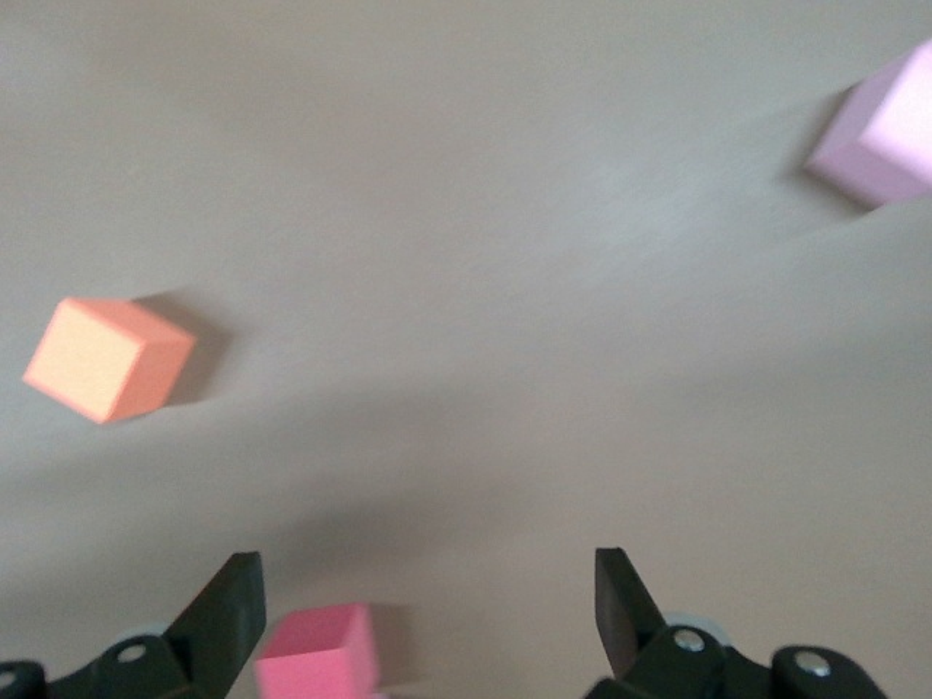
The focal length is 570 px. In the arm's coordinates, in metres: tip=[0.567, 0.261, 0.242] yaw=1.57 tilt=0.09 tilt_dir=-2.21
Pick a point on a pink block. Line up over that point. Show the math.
Pink block: pixel (318, 656)
Where the gripper would land: (474, 411)
Error right in the image ≈ -0.101 m
Error up in the image ≈ -0.149 m
Image right, in the arm's axes = (cos(yaw), sin(yaw)) = (cos(1.57), sin(1.57)) = (0.001, 1.000)
Image up, in the arm's axes = (-sin(yaw), cos(yaw)) = (-1.000, 0.001)
Move = error right · image right + error up · image up = -0.101 · (0.001, 1.000) + (-0.149) · (-1.000, 0.001) = (0.149, -0.101) m
New position = tip + move = (0.567, 0.261) + (0.149, -0.101) = (0.716, 0.160) m
Length of the move = √(0.149² + (-0.101)²) = 0.180 m
Lined up before the move (within 0.02 m)? 0.180 ≥ 0.02, so no
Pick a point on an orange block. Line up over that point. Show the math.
Orange block: pixel (108, 357)
Where the gripper would land: (474, 411)
Error right in the image ≈ -0.230 m
Error up in the image ≈ 0.047 m
Image right, in the arm's axes = (cos(yaw), sin(yaw)) = (cos(1.57), sin(1.57)) = (0.001, 1.000)
Image up, in the arm's axes = (-sin(yaw), cos(yaw)) = (-1.000, 0.001)
Move = error right · image right + error up · image up = -0.230 · (0.001, 1.000) + 0.047 · (-1.000, 0.001) = (-0.047, -0.230) m
New position = tip + move = (0.567, 0.261) + (-0.047, -0.230) = (0.520, 0.031) m
Length of the move = √((-0.047)² + (-0.230)²) = 0.235 m
Lined up before the move (within 0.02 m)? 0.235 ≥ 0.02, so no
